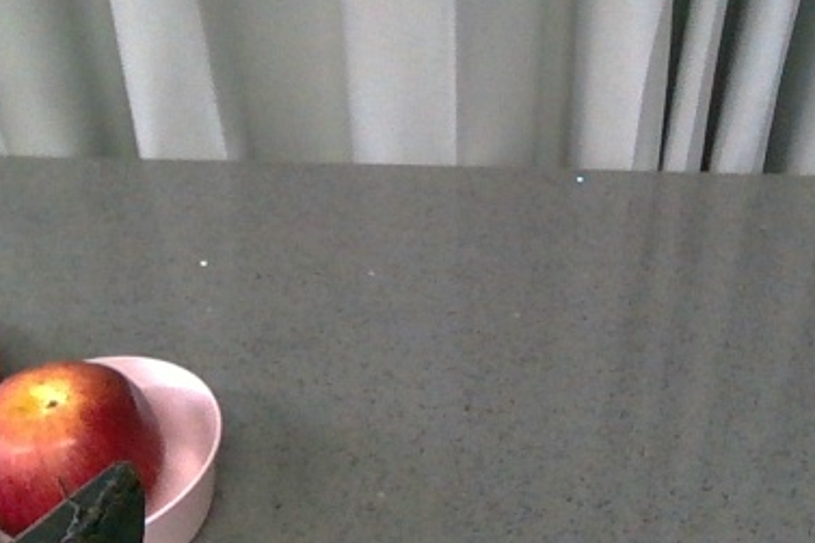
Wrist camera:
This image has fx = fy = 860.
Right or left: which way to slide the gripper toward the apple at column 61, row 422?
left

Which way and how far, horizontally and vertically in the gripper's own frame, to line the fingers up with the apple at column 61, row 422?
16.0 centimeters left / 15.3 centimeters down

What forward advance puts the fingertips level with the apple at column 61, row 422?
20.3 centimeters

